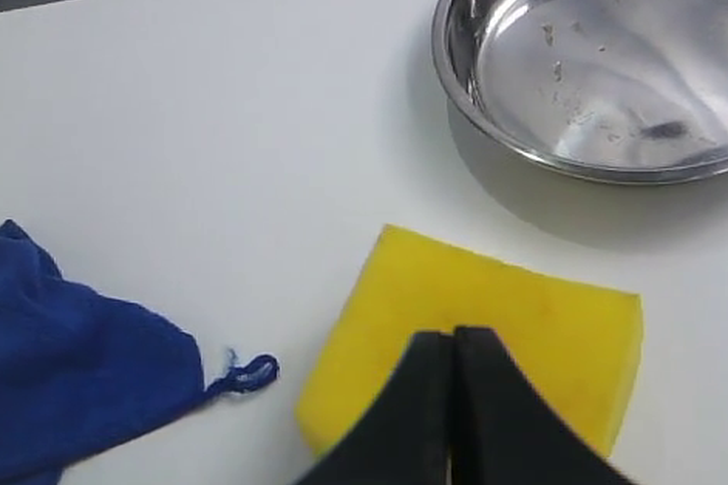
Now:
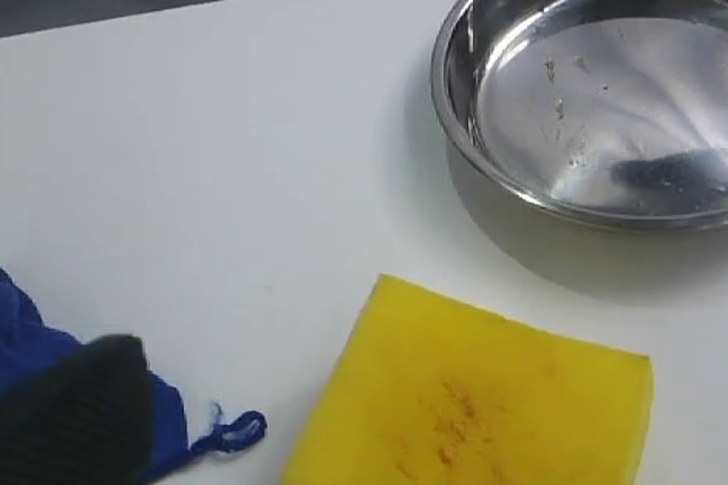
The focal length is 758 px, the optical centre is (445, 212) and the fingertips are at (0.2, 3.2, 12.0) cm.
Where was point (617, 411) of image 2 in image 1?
[608, 344]
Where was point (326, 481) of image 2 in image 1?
[337, 409]
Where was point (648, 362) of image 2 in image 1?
[637, 299]
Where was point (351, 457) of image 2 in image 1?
[360, 388]
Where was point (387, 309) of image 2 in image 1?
[392, 257]
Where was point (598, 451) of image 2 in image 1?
[589, 383]
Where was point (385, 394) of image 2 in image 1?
[391, 332]
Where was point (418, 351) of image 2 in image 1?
[421, 293]
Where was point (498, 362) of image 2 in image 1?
[497, 302]
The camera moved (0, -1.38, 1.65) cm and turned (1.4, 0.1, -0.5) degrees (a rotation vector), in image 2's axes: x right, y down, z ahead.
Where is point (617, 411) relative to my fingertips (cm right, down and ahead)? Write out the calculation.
Match in image 1: (608, 344)
Lens distortion: small
Corrected for the turn = (608, 344) rotated by (-1.4, -0.1, 0.5) degrees = (606, 365)
Parallax in y = 365 - 411 = -46 px
Pixels from centre = 365 - 212 = 153 px
Depth = (focal length * move down - pixels from centre * move ahead) / parallax = (758 * (-1.38) - 153 * 1.65) / (-46) = (-1046.04 - 252.45) / (-46) = -1298.49 / (-46) = 28.2 cm
Right of the camera = (x - centre x) * depth / focal length = (617 - 445) * 28.2 / 758 = 6.4 cm
Down from the camera = (y - centre y) * depth / focal length = (411 - 212) * 28.2 / 758 = 7.4 cm
From the fingertips = (right, down, depth) - fingertips = (6.4, 7.4, 28.2) - (0.2, 3.2, 12.0) = (6.2, 4.2, 16.2) cm
Is that point where the fingertips would close? no
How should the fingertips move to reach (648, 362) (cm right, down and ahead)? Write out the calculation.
Match in image 1: (637, 299)
Lens distortion: small
Corrected for the turn = (637, 299) rotated by (-1.4, -0.1, 0.5) degrees = (635, 319)
Parallax in y = 319 - 362 = -43 px
Pixels from centre = 319 - 212 = 107 px
Depth = (focal length * move down - pixels from centre * move ahead) / parallax = (758 * (-1.38) - 107 * 1.65) / (-43) = (-1046.04 - 176.55) / (-43) = -1222.59 / (-43) = 28.4 cm
Right of the camera = (x - centre x) * depth / focal length = (648 - 445) * 28.4 / 758 = 7.6 cm
Down from the camera = (y - centre y) * depth / focal length = (362 - 212) * 28.4 / 758 = 5.6 cm
From the fingertips = (right, down, depth) - fingertips = (7.6, 5.6, 28.4) - (0.2, 3.2, 12.0) = (7.4, 2.4, 16.4) cm
Is that point where the fingertips would close? no
